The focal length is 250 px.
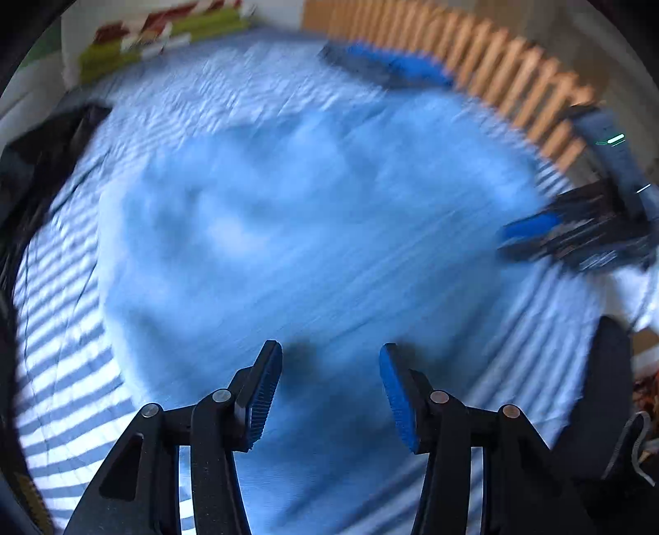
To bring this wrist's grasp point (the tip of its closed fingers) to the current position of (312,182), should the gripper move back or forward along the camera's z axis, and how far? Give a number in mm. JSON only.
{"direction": "forward", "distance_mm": 61}

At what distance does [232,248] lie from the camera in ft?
0.512

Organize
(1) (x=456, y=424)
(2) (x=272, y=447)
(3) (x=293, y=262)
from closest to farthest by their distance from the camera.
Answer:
(1) (x=456, y=424) < (2) (x=272, y=447) < (3) (x=293, y=262)

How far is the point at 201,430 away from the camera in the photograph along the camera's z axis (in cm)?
5.5

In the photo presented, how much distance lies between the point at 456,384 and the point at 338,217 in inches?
5.47

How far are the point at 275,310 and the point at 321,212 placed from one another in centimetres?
7.9

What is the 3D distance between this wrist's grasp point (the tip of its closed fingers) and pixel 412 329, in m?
0.053

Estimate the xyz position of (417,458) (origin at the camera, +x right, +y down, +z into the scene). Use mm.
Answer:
(51, 105, 116)

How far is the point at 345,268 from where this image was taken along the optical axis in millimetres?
161

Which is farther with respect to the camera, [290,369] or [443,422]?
[290,369]

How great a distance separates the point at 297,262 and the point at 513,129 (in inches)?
26.31

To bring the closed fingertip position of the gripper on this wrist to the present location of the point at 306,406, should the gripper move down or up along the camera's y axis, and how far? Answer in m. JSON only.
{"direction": "down", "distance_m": 0.032}

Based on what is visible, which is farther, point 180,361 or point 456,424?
point 180,361

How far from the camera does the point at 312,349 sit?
0.137 meters

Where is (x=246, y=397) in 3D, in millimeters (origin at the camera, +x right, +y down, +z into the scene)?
(-28, 39, 74)

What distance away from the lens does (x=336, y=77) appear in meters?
0.323

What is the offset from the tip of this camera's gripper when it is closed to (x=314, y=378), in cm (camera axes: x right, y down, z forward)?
(-0.9, 1.9, -0.1)

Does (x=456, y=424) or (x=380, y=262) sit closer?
(x=456, y=424)

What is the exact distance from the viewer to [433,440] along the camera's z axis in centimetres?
6.1

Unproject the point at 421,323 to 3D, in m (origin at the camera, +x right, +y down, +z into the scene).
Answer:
(0.056, 0.027, 0.151)

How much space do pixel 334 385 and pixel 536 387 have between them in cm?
16.4

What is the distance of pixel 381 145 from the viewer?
22.7 cm

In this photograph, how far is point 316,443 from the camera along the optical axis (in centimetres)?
11.4

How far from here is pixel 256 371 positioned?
0.293 feet

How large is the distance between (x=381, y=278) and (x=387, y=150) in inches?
5.71

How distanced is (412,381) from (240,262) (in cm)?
12.0

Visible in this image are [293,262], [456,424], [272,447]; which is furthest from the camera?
[293,262]
